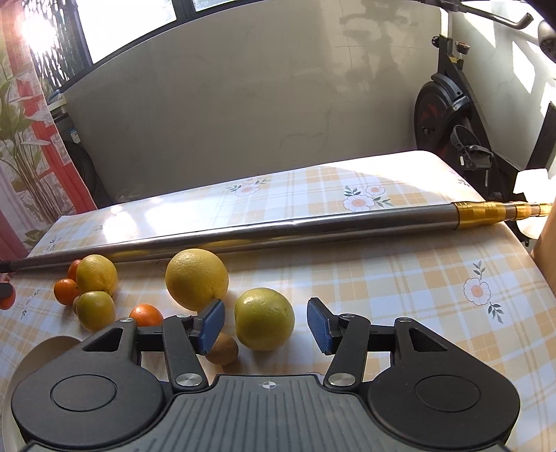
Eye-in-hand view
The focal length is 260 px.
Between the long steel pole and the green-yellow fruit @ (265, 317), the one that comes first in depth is the green-yellow fruit.
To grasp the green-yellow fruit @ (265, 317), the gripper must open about 0.04 m.
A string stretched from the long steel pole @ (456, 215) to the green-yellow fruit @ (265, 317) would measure 0.22 m.
